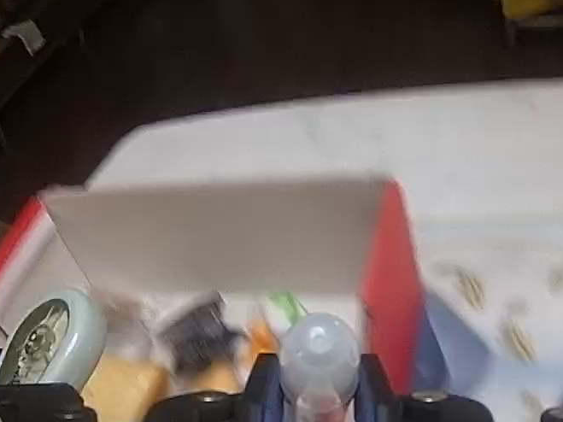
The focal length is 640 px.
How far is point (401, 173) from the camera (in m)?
0.539
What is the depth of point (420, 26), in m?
2.244
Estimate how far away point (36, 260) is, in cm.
44.6
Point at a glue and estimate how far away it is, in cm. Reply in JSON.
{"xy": [319, 363], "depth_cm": 12.2}
